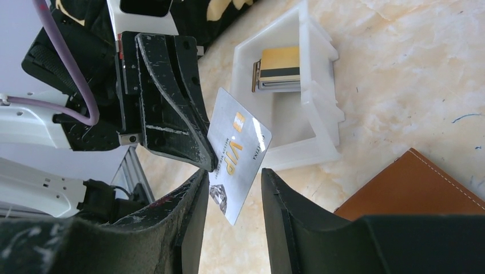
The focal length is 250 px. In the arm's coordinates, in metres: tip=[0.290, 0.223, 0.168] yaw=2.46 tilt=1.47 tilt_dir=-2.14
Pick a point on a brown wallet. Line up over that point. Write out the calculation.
Brown wallet: at (411, 189)
Going straight down, the gripper lands at: (243, 175)
Gap right in the image ~ 0.065 m
Gap up in the image ~ 0.007 m, ignoring height (the point only appears below the landing spot because of the viewpoint)
Image right, in the arm's axes = (cos(yaw), sin(yaw)) = (cos(2.46), sin(2.46)) = (-0.777, 0.630)
Image up, in the arm's axes = (-sin(yaw), cos(yaw)) = (-0.630, -0.777)
Move = gap right * image right + gap up * image up = 0.065 * (-0.777, 0.630) + 0.007 * (-0.630, -0.777) = (-0.055, 0.036) m
Goal = tip + move = (0.290, 0.223) + (-0.055, 0.036) = (0.235, 0.259) m
Distance to move = sqrt((-0.055)**2 + 0.036**2) = 0.066 m
Lined up before moving (within 0.02 m)? 0.066 >= 0.02, so no
